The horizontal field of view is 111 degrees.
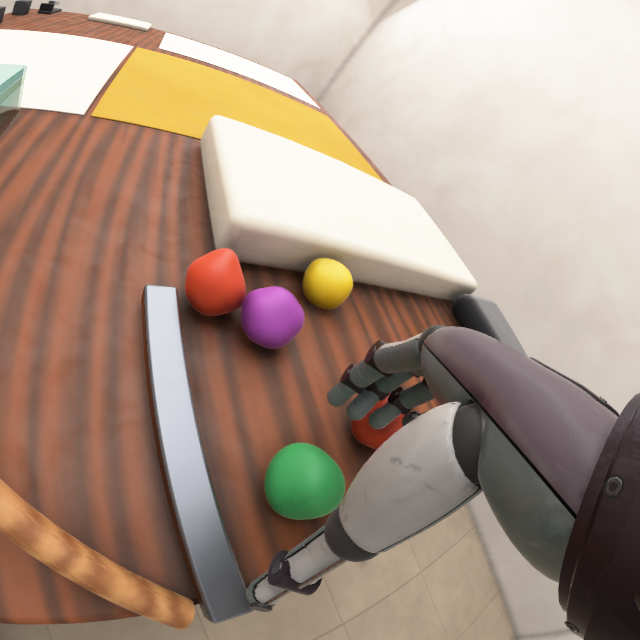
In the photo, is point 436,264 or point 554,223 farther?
point 554,223

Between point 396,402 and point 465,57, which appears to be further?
point 465,57

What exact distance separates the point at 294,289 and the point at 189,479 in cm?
21.6

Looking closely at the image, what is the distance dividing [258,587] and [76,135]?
1.520 feet

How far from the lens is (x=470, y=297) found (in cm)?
49.0

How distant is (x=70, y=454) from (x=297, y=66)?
2864mm

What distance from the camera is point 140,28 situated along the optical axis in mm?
711

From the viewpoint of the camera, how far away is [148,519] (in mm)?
142

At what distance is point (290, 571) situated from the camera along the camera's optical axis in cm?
10.1

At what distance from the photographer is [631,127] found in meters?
0.738

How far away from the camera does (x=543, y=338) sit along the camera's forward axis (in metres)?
1.116

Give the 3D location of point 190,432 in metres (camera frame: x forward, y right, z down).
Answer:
(0.173, -0.074, 0.065)

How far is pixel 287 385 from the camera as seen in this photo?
255mm

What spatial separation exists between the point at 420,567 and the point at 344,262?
1.231 m

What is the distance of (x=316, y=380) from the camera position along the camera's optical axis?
0.275 meters

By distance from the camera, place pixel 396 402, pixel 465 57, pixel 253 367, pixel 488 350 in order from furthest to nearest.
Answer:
1. pixel 465 57
2. pixel 253 367
3. pixel 396 402
4. pixel 488 350

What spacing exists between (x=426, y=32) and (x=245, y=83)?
170.7 centimetres

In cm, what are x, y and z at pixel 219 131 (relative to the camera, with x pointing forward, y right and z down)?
(34.7, -12.3, -23.0)

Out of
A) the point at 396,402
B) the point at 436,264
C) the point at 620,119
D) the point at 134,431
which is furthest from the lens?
the point at 620,119

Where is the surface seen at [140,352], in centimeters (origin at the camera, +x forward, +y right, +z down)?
(20.1, -12.1, 2.2)

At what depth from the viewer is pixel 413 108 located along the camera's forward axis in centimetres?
164.9

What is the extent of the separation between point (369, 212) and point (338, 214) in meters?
0.080

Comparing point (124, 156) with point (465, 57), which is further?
point (465, 57)
